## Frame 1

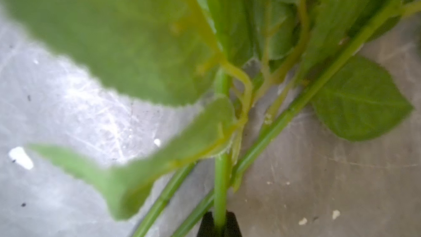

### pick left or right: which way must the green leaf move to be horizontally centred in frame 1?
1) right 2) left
2

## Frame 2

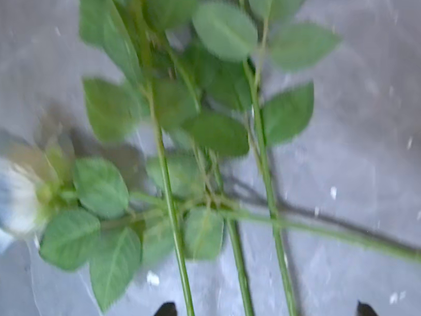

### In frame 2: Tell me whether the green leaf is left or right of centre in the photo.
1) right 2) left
1

